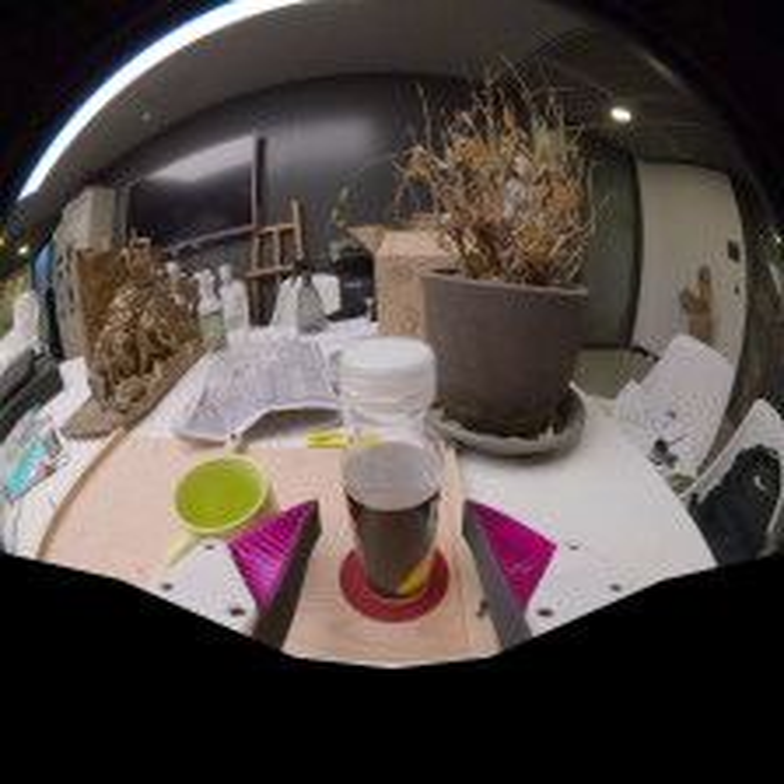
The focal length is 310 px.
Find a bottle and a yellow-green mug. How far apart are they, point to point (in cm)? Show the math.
Bottle: at (393, 470), depth: about 12.5 cm
Yellow-green mug: at (225, 495), depth: about 21.7 cm
Gap across the image: about 15.1 cm
Depth gap = 21.7 - 12.5 = 9.2 cm
Straight-line distance = sqrt(gap across the image^2 + depth gap^2) = sqrt(15.1^2 + 9.2^2) = 17.7 cm
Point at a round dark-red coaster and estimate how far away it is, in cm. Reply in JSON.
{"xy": [351, 582], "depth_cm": 21.2}
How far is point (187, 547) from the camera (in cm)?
14.0
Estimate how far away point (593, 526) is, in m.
0.24
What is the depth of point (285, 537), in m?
0.11
